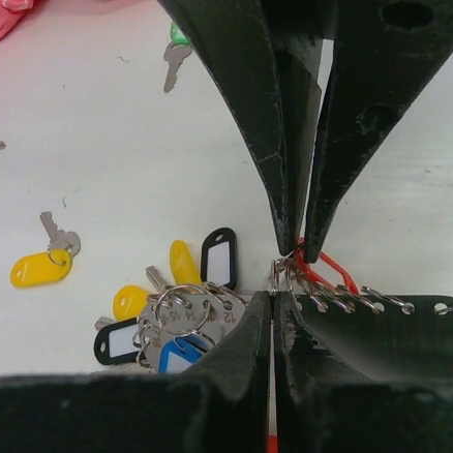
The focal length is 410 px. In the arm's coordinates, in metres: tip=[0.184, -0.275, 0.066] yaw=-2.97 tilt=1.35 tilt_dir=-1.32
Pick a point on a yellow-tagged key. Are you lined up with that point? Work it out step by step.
Yellow-tagged key: pixel (35, 269)
Where the gripper would land, going straight down: (309, 334)
Gap right in the image ≈ -0.176 m
Gap up in the image ≈ 0.054 m
Image right, in the arm's axes = (cos(yaw), sin(yaw)) = (cos(-2.97), sin(-2.97)) = (-0.985, -0.171)
Image up, in the arm's axes = (-sin(yaw), cos(yaw)) = (0.171, -0.985)
Move = gap right × image right + gap up × image up = -0.176 × (-0.985, -0.171) + 0.054 × (0.171, -0.985) = (0.183, -0.023) m
Goal = tip + move = (0.184, -0.275) + (0.183, -0.023) = (0.367, -0.298) m
Length of the move = √(0.183² + (-0.023)²) = 0.184 m
Lined up (within 0.02 m)? 0.184 ≥ 0.02, so no
